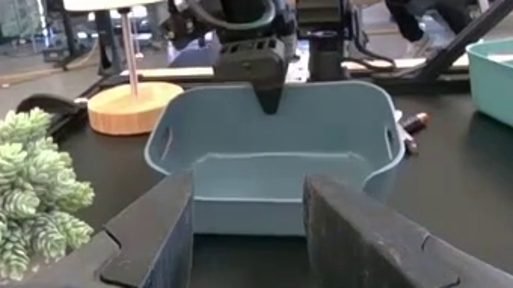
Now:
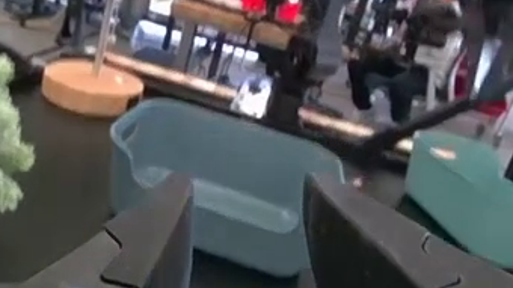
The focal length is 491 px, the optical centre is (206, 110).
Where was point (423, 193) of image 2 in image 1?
[494, 105]
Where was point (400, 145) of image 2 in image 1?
[456, 65]
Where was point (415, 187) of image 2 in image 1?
[484, 101]
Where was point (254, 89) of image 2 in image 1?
[292, 57]
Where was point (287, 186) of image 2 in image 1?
[349, 142]
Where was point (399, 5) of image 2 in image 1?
out of view
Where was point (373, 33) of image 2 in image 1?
out of view
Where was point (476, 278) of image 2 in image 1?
on the gripper
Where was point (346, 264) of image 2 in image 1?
on the gripper
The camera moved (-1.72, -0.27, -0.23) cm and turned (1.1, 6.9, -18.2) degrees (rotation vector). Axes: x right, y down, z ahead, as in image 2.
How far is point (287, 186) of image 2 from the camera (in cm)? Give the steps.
In image 1: (349, 142)
Lens distortion: small
Corrected for the turn = (349, 142) rotated by (-1.1, -6.9, 18.2) degrees = (270, 183)
Parallax in x = 270 - 287 = -17 px
Pixels from centre = 270 - 206 = 64 px
Depth = (focal length · move right - pixels from centre · move ahead) / parallax = (491 · (-1.72) - 64 · (-0.23)) / (-17) = (-844.52 - (-14.72)) / (-17) = -829.8 / (-17) = 48.8 cm
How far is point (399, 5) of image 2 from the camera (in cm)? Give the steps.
In image 1: out of view, so can't triangulate
Depth ≈ 209.1 cm
